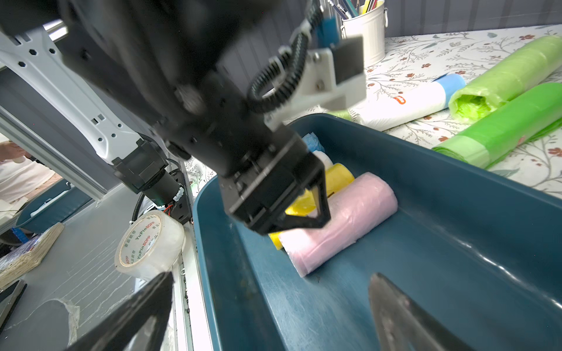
If someone wants the gripper to touch the white roll @ <153, 255>, which way, right or left, should they move it in the camera's view?
(A) left
(B) right
=> A
If the pink roll @ <366, 202> were slid straight toward the green roll @ <488, 145>, would it move left or right across the image?
(A) right
(B) left
=> A
In image pixels, stepping by dx = x of the yellow roll @ <340, 178> minus x of the white roll @ <153, 255> moves you which way, left or right?
(A) left
(B) right
=> B
From the camera's view, does putting your hand on the right side of the pink roll @ <366, 202> and pushing move the pink roll @ <366, 202> toward the green roll @ <488, 145>?
(A) yes
(B) no
=> B
Which direction in the camera image, left or right, would you advise sending the gripper so it ends up farther from the yellow roll @ <340, 178>?
(A) left
(B) right
=> A
